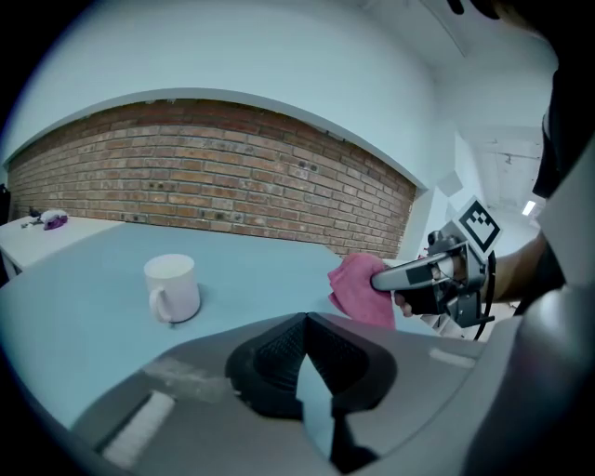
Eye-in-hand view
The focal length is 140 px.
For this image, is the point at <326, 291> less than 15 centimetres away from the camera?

Nope

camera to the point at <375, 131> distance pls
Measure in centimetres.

It's roughly 49 centimetres from the lens.

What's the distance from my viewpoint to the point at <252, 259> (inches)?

The point at <252, 259> sits about 17 inches away.

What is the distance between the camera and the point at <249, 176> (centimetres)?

About 54 centimetres.

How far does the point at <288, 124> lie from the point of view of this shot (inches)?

The depth is 20 inches.

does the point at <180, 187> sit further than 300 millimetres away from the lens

Yep

